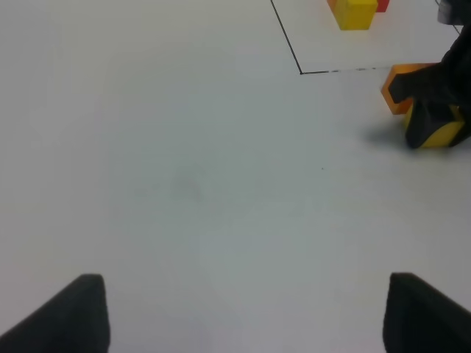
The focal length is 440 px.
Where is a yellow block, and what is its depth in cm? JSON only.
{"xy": [354, 15], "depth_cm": 58.8}
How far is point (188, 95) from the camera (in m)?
0.501
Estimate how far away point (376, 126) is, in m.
0.496
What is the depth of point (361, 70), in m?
0.553
